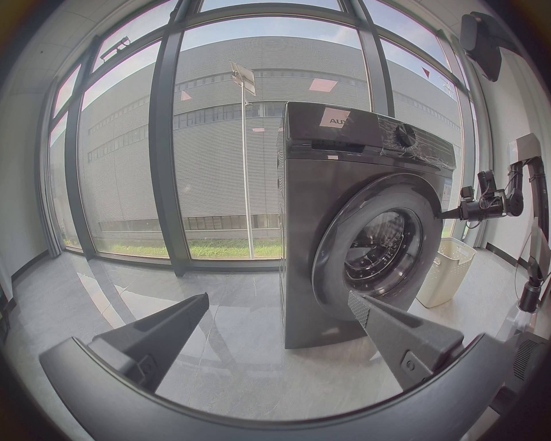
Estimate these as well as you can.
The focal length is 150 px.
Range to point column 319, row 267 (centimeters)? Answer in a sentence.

The z-distance from the camera to point column 319, row 267 is 32.5 cm.

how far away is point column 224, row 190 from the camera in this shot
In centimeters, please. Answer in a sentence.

Relative to the camera, point column 224, row 190 sits at a depth of 95.3 cm.

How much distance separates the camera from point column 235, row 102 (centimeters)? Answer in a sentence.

Point column 235, row 102 appears at a camera distance of 77.5 cm.

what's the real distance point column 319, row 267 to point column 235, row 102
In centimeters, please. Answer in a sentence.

In the real scene, point column 319, row 267 and point column 235, row 102 are separated by 102.3 cm, point to point.

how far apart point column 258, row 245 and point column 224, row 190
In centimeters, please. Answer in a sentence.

distance from point column 258, row 245 to point column 224, row 190 is roughly 46.0 cm

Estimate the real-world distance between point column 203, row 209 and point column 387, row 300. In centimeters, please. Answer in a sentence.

Point column 387, row 300 lies at a distance from point column 203, row 209 of about 114.4 cm.

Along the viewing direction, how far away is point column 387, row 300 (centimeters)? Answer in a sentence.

Seen from the camera, point column 387, row 300 lies at a depth of 43.8 cm.

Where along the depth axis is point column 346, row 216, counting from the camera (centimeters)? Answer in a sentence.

Measured from the camera, point column 346, row 216 is 31.4 cm away.

